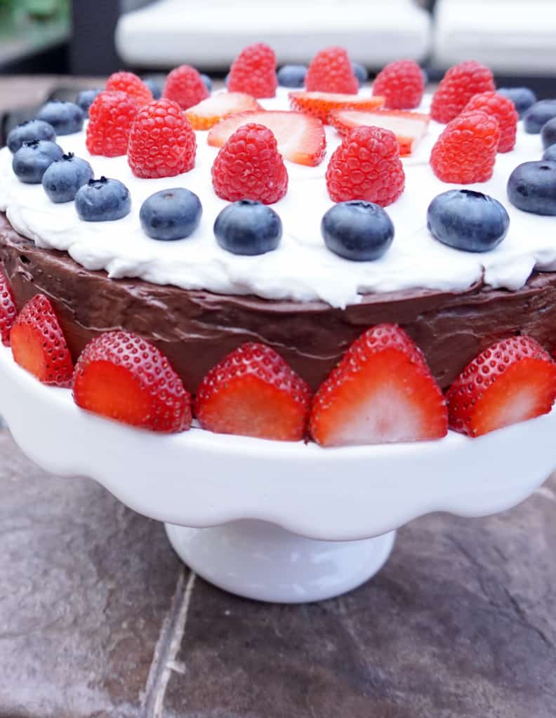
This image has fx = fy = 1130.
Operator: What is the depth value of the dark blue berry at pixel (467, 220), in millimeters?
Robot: Approximately 278 millimeters.
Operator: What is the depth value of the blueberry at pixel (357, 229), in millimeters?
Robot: Approximately 272 millimeters.
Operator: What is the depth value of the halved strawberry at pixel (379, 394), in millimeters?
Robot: Approximately 278 millimeters.
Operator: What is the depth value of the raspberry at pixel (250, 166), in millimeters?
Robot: Approximately 292 millimeters.
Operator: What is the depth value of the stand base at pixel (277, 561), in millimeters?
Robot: Approximately 379 millimeters.
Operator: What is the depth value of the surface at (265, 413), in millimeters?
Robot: Approximately 280 millimeters.
